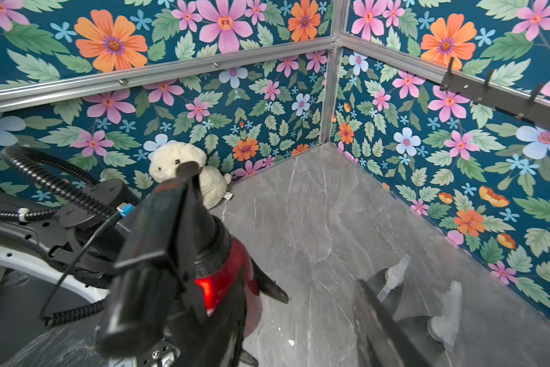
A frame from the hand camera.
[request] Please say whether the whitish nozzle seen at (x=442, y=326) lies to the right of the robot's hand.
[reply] yep
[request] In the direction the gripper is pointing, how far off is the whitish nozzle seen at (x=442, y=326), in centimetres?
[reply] 14.5
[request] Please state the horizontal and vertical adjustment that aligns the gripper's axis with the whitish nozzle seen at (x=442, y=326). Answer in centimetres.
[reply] right: 24.0, down: 27.6
